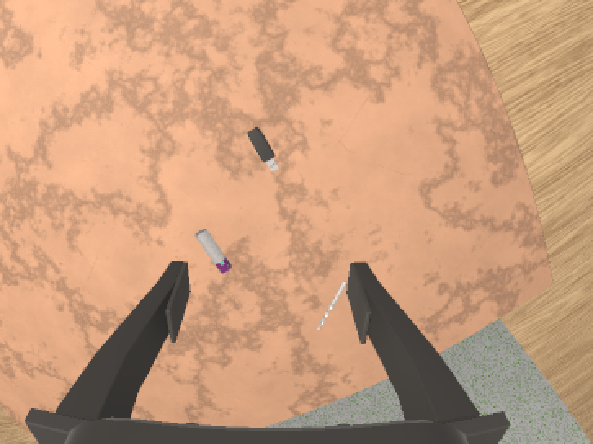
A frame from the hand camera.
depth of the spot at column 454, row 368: 84.8 centimeters
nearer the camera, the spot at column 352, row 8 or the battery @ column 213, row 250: the spot at column 352, row 8
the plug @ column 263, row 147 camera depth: 36.4 centimeters
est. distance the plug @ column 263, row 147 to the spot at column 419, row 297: 25.3 centimeters
